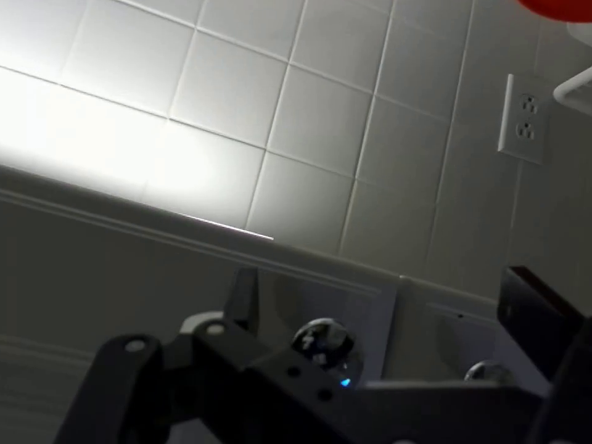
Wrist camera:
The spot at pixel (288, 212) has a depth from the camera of 50 centimeters.
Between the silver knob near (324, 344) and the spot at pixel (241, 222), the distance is 32 centimeters.
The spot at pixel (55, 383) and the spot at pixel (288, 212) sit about 36 centimeters from each other.
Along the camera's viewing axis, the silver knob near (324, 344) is 18 centimeters out.
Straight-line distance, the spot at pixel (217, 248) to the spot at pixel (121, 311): 4 centimeters.
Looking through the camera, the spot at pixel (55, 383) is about 16 centimeters away.
